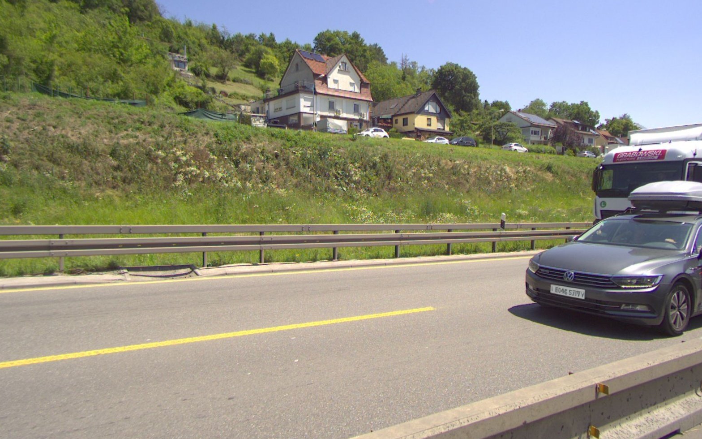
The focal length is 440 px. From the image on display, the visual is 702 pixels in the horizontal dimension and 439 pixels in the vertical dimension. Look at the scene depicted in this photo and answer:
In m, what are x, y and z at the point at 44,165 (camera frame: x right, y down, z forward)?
(-12.32, -2.08, 17.10)

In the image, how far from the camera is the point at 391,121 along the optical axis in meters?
74.3

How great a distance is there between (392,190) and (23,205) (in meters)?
20.3

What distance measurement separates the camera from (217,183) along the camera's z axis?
18302mm

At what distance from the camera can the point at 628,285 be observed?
6.11 metres

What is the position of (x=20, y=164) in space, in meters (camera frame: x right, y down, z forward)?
(-12.92, -2.08, 16.59)

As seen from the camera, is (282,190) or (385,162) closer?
(282,190)

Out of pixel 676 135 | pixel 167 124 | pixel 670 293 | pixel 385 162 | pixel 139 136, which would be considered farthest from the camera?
pixel 385 162

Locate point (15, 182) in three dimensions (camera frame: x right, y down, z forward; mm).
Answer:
(-12432, -1317, 15715)

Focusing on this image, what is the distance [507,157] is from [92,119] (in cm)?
4208

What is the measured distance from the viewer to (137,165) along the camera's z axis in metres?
19.4

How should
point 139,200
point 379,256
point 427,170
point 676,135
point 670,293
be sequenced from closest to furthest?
point 670,293 → point 379,256 → point 676,135 → point 139,200 → point 427,170

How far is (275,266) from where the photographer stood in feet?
31.0

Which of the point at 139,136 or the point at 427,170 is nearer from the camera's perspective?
the point at 139,136

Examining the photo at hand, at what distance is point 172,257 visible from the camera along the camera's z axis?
966cm

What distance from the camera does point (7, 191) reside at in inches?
589

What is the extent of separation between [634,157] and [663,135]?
4.62ft

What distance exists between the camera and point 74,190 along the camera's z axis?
54.6 ft

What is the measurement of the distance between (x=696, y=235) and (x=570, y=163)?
182ft

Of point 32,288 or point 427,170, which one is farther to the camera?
point 427,170

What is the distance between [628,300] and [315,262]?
19.5 feet

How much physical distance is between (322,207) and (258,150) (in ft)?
23.0

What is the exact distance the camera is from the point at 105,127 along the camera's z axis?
2088cm
